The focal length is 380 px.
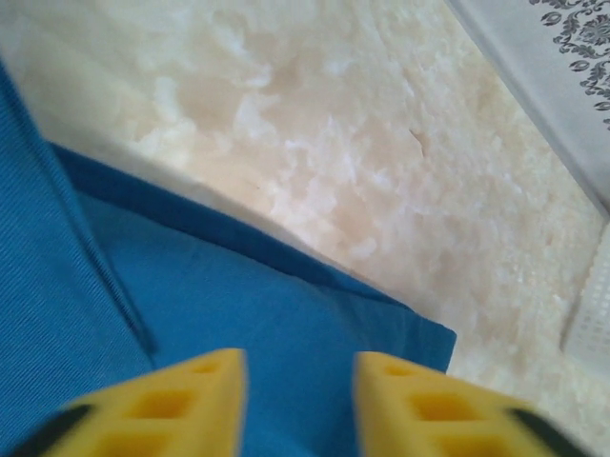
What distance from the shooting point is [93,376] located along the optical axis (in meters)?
0.161

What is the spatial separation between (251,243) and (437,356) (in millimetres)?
188

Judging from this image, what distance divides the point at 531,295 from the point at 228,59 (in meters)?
0.393

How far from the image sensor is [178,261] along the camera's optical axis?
18.5cm

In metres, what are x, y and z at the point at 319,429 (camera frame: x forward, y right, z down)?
(0.245, 0.014, 0.130)

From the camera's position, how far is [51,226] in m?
0.138

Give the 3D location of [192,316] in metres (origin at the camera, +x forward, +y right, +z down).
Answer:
(0.193, -0.055, 0.044)

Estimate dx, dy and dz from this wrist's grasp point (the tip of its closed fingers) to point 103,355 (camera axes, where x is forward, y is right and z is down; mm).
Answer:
(69, -86, 20)

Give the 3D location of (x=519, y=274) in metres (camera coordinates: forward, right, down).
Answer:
(0.397, 0.236, 0.046)

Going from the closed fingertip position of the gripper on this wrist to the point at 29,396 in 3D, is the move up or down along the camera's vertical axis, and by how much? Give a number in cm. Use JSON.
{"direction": "down", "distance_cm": 3.2}

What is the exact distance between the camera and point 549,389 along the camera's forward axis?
0.443m

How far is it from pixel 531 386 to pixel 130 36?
507mm

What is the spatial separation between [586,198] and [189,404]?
1.774 ft

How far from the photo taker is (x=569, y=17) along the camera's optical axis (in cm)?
31.2

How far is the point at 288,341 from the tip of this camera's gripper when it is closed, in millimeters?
139

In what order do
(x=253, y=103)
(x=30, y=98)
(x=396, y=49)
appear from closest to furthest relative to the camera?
1. (x=30, y=98)
2. (x=253, y=103)
3. (x=396, y=49)

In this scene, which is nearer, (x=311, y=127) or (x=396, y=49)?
(x=311, y=127)

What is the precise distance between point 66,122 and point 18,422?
0.141 meters

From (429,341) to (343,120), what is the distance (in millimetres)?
189

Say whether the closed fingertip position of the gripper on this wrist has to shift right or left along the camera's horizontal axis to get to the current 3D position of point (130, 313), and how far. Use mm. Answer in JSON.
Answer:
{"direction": "left", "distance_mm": 77}

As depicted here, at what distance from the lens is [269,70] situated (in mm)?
245

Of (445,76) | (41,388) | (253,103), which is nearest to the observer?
(41,388)

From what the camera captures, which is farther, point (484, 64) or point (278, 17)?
point (484, 64)

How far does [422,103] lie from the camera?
31.2cm

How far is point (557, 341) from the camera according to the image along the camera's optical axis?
0.443 m

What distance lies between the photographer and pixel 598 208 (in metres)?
0.468

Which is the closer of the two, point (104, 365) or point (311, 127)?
point (104, 365)
